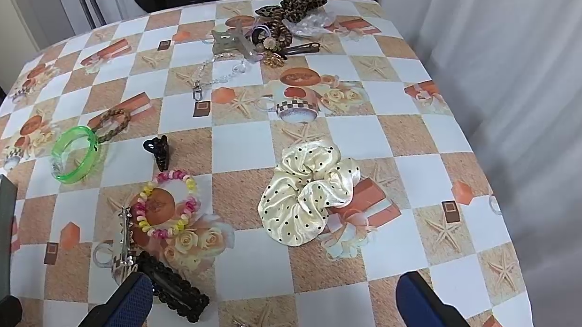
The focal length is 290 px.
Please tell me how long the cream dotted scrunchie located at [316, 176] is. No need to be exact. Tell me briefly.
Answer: I'd guess 96 millimeters.
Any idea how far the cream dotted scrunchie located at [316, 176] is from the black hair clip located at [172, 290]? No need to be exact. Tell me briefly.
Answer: Roughly 160 millimeters in a straight line.
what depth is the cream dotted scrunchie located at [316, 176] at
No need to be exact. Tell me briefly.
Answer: Looks like 252 millimeters.
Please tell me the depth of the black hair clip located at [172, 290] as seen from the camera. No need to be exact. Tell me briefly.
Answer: The black hair clip located at [172, 290] sits about 227 millimeters away.
